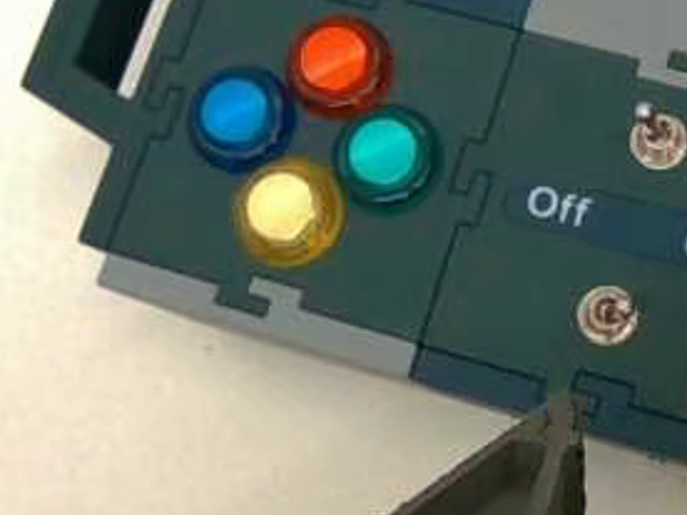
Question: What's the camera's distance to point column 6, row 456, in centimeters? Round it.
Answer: About 44 cm.

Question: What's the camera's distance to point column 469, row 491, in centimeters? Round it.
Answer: About 10 cm.

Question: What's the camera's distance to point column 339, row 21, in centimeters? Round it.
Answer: About 33 cm.

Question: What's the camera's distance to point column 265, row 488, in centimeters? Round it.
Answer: About 41 cm.

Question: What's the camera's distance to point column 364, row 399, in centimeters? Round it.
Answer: About 40 cm.

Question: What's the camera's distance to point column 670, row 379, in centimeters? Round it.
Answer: About 29 cm.

